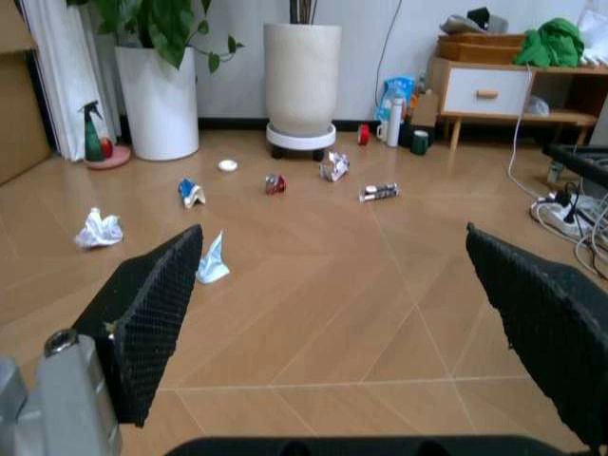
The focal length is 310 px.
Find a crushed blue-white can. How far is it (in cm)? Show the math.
Position in the image: (191, 194)
Opposite edges: (185, 177), (195, 202)
Size in pixels = √((195 - 185)² + (202 - 177)²) = 27 px
Actual size ≈ 10.3 cm
Depth = focal length × actual size / size in pixels = 310 × 10.3 / 27 = 118.3 cm
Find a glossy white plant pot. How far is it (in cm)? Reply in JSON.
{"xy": [159, 92], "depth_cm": 147.2}
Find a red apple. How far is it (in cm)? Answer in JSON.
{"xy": [106, 144], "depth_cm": 154.7}
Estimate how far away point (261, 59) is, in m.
1.923
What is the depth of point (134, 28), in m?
1.455
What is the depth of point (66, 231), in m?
1.067
